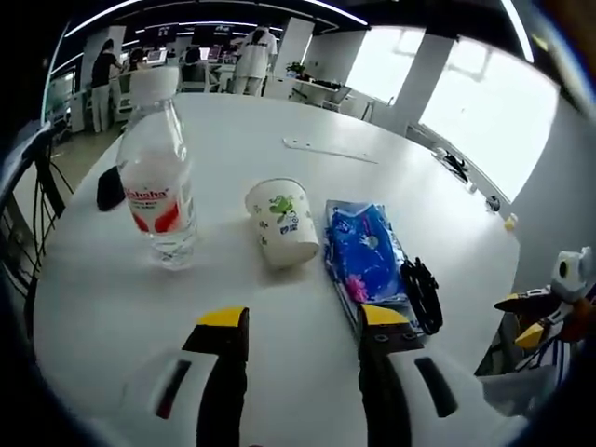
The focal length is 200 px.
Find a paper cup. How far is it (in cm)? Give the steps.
Position in the image: (276, 202)
Edge pixels: (269, 180), (297, 264)
Size in pixels = sqrt((297 - 269)^2 + (264 - 180)^2) = 89 px
Physical size: about 9.3 cm
Distance from the camera = focal length * physical size / size in pixels = 200 * 9.3 / 89 = 20.9 cm
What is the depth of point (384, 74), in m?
2.810
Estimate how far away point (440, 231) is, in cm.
38.5
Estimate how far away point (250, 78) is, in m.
2.044
